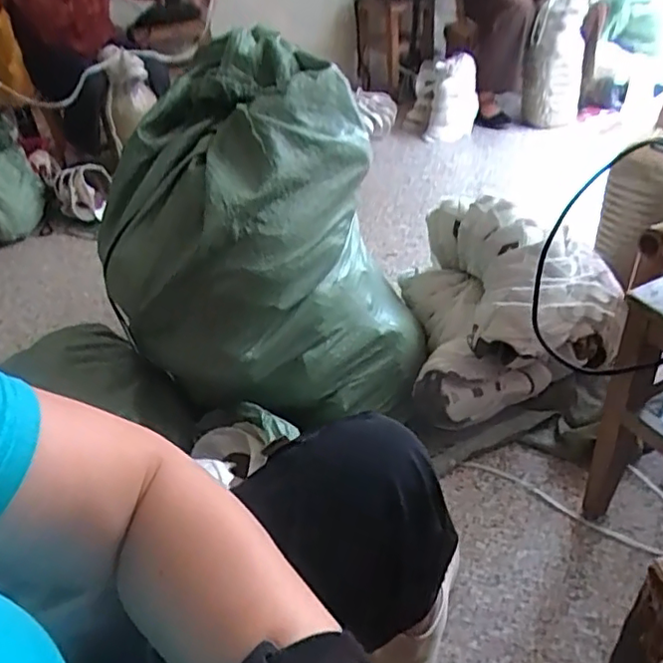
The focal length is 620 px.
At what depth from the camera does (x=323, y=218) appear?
3.097 ft

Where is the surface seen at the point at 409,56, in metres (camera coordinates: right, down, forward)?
(0.341, -1.201, 2.687)

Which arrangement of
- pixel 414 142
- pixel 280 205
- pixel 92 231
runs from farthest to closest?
1. pixel 414 142
2. pixel 92 231
3. pixel 280 205

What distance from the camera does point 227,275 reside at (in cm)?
88.5

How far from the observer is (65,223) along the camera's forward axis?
202.1 cm

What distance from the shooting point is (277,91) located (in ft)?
3.119

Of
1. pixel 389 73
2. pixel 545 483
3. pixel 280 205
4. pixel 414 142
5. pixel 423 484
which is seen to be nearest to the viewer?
pixel 423 484

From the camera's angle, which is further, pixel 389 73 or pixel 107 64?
pixel 389 73

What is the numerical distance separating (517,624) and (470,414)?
1.132ft

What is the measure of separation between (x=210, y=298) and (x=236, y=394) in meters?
0.157

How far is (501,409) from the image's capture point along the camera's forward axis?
1126 mm

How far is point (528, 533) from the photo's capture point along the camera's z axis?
94.2cm

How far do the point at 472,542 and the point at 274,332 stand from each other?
43.6 cm

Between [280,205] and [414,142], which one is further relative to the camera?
[414,142]

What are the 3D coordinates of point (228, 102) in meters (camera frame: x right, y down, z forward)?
(-0.161, -0.358, 0.961)

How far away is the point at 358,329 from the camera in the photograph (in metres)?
1.027

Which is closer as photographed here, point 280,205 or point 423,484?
point 423,484

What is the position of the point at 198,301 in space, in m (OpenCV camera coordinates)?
(-0.196, -0.045, 0.906)

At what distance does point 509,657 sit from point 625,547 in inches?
10.04

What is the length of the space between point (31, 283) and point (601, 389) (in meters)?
1.475

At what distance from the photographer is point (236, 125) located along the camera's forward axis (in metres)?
0.935

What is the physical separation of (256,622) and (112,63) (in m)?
2.176

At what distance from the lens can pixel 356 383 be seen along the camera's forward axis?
1.053 m
